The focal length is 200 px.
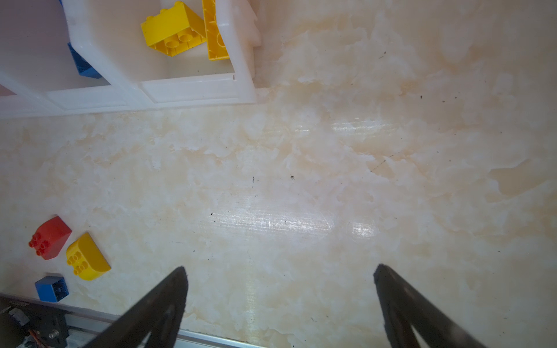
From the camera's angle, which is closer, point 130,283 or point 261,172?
point 261,172

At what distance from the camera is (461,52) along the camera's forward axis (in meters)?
0.165

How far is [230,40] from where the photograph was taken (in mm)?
132

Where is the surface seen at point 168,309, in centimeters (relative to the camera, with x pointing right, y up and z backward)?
(-4.6, -5.5, -8.0)

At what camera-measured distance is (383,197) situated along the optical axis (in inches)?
7.84

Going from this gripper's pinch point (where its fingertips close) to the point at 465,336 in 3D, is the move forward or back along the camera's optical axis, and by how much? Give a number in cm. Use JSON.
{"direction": "back", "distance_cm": 3.8}

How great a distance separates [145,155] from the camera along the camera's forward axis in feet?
0.815

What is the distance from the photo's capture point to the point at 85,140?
10.38 inches

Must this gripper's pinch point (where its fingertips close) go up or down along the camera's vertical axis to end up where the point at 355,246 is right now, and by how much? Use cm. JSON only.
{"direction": "down", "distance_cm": 3.2}

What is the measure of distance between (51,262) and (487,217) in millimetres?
601

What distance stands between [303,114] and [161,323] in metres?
0.179

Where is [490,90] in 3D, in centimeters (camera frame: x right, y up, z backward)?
(17.8, 6.0, -16.6)

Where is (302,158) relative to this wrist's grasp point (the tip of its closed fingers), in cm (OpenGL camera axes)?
(2.4, 5.9, -11.4)

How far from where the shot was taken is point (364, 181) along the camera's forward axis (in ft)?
0.656

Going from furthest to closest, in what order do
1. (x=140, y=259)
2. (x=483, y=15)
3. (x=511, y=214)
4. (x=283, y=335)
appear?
(x=140, y=259), (x=283, y=335), (x=511, y=214), (x=483, y=15)

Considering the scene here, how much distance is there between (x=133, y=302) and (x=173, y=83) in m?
0.323

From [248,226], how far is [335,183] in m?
0.114

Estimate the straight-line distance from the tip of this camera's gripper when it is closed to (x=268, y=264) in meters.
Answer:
0.160

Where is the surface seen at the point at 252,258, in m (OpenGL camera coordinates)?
(-0.035, -0.108, -0.244)

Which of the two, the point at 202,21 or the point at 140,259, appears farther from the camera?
the point at 140,259

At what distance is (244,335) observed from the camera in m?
0.268

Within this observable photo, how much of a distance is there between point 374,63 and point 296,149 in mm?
104

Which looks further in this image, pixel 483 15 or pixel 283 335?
pixel 283 335

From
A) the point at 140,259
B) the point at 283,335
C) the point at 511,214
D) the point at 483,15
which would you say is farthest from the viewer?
the point at 140,259

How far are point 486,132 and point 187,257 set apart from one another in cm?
35.3

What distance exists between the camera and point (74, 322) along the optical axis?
0.341m

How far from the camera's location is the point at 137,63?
0.177m
